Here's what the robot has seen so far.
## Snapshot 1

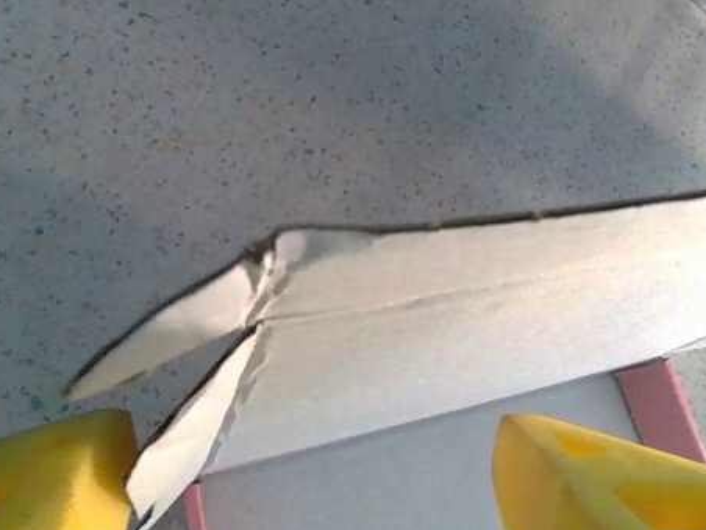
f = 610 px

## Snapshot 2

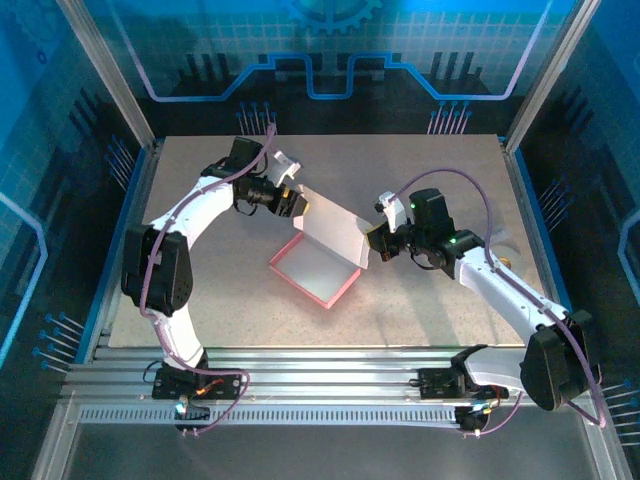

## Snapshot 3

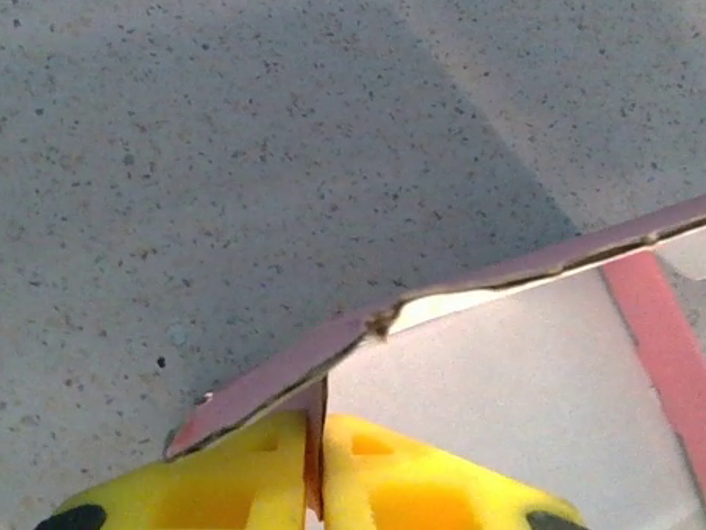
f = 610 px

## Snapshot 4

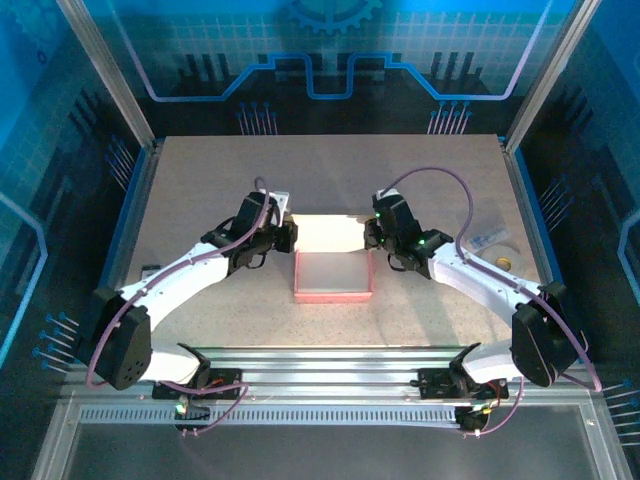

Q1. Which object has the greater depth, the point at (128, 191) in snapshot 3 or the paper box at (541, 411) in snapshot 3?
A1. paper box at (541, 411) in snapshot 3

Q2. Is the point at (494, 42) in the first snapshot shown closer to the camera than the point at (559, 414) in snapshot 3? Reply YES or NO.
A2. NO

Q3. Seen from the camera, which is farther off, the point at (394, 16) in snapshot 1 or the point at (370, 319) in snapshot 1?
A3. point at (394, 16) in snapshot 1

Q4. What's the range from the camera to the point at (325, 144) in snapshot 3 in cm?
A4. 26.3

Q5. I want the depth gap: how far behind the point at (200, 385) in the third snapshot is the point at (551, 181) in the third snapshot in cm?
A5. 7.6

